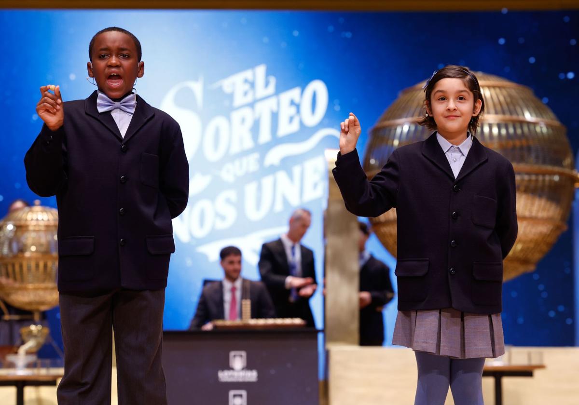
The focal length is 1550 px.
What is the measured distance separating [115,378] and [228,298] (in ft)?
9.43

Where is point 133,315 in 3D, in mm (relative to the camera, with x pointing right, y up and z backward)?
(-456, -331, -4516)

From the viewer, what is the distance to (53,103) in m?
4.46

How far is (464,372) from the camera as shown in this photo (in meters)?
4.55

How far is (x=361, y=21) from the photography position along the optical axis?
14695 mm

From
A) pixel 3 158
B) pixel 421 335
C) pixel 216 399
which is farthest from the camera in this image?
pixel 3 158

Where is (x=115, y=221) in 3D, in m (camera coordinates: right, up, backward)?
(-0.51, -0.06, -4.51)

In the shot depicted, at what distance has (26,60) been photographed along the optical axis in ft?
47.2

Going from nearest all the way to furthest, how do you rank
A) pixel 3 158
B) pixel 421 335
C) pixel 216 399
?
pixel 421 335
pixel 216 399
pixel 3 158

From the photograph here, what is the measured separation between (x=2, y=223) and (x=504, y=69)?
713 cm

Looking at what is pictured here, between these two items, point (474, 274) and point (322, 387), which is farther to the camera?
point (322, 387)

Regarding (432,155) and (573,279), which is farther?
(573,279)

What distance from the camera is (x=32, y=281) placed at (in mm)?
8414

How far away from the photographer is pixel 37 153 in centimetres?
441

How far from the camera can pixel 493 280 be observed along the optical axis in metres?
4.57

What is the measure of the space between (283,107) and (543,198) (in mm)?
6773

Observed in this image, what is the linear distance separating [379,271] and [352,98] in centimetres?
429

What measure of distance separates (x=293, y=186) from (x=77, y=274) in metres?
9.99

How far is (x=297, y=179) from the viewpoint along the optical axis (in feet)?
47.2

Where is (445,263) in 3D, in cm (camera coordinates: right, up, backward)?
(46, -18, -454)

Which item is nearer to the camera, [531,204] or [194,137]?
[531,204]

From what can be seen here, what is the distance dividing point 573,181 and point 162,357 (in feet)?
8.32

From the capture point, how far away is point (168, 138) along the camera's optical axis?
480 cm
